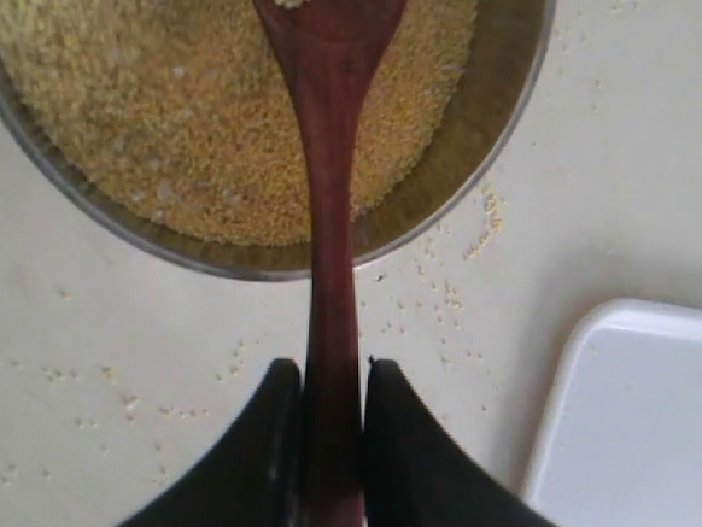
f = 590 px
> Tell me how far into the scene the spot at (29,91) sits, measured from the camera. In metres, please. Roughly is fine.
0.12m
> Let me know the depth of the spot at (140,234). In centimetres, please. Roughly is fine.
13cm
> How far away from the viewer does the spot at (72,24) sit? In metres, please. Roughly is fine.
0.13m
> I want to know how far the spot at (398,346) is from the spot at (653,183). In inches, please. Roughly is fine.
6in
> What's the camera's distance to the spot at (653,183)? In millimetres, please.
286mm
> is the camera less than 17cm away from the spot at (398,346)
nope
